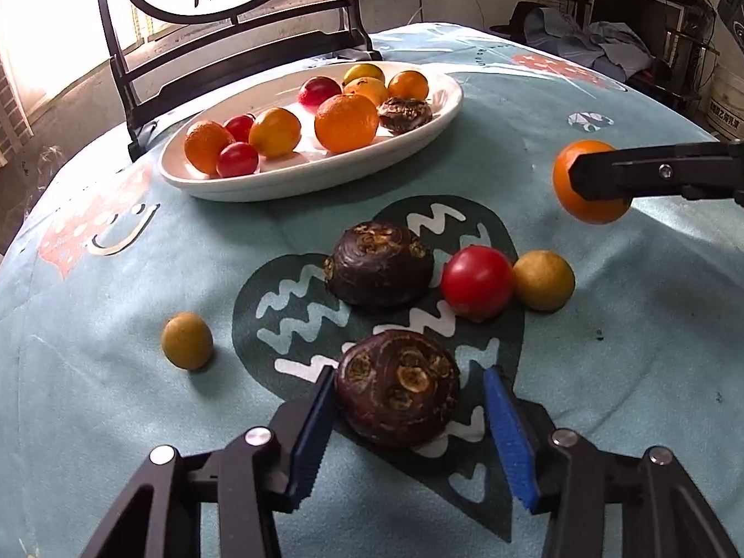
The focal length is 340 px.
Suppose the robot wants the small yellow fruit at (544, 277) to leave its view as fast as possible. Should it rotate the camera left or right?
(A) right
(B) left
B
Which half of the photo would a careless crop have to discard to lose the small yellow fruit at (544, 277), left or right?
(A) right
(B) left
A
